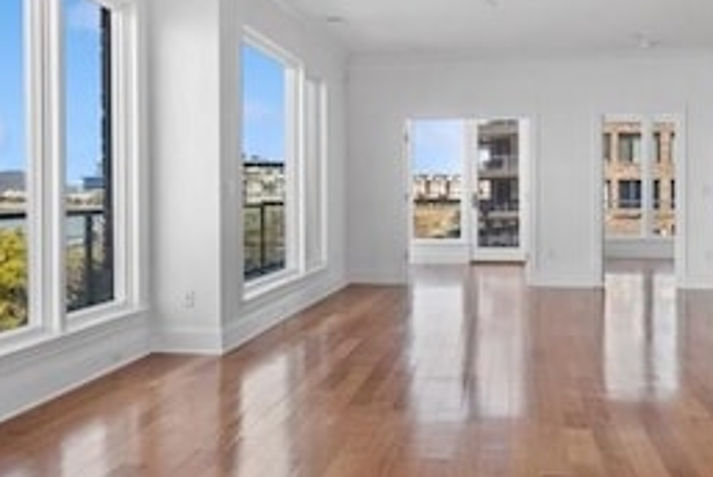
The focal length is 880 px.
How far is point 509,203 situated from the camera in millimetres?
12398

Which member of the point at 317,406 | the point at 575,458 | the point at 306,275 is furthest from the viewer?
the point at 306,275

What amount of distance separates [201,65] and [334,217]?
4.12m

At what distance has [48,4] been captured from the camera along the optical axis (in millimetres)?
5034

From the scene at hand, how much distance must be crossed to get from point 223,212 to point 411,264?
6438mm

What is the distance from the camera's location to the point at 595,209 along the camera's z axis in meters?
10.4

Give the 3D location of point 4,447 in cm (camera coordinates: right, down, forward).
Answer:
(-157, 93, 411)

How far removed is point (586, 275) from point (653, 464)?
6.99 m

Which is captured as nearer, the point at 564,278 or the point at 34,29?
the point at 34,29

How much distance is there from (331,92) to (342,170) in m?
1.05

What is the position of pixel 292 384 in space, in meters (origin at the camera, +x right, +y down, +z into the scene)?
(-0.36, 0.86, 5.30)

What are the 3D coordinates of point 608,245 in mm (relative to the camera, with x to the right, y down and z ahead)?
(3873, 96, 13173)

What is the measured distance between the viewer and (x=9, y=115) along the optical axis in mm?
4857

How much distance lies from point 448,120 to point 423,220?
2161 millimetres

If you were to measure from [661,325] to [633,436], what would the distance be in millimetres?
3554

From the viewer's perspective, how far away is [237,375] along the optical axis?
219 inches

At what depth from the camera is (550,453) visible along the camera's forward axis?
381 cm

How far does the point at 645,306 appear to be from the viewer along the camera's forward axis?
8.50m

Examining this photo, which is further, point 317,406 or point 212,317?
point 212,317

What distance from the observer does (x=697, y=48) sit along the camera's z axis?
32.5 ft

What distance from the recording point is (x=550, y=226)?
414 inches

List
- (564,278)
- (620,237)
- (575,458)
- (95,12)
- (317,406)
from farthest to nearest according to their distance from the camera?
(620,237)
(564,278)
(95,12)
(317,406)
(575,458)

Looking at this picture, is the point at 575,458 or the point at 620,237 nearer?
the point at 575,458
